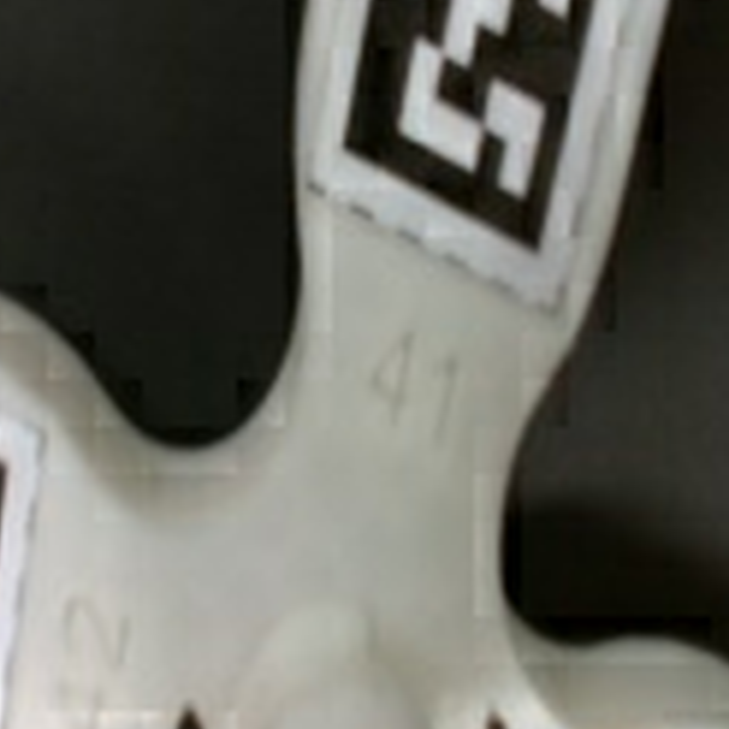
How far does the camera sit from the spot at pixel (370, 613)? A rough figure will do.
Depth: 87 mm.
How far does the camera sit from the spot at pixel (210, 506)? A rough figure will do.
Depth: 85 mm.
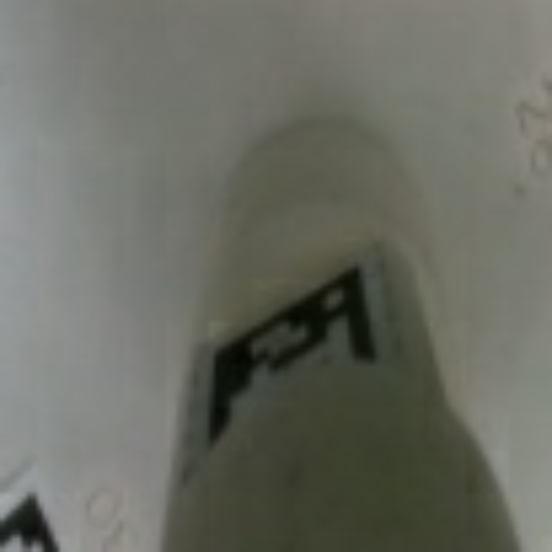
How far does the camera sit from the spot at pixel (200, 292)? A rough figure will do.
Depth: 142 mm.
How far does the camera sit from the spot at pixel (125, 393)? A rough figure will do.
Depth: 151 mm.
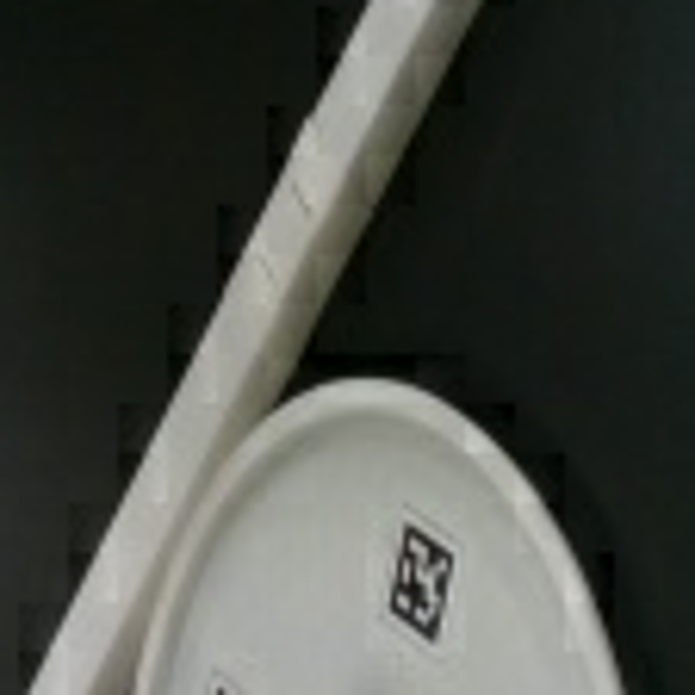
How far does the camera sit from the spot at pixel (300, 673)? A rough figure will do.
Depth: 380 mm.
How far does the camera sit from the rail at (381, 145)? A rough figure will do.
Depth: 376 mm.
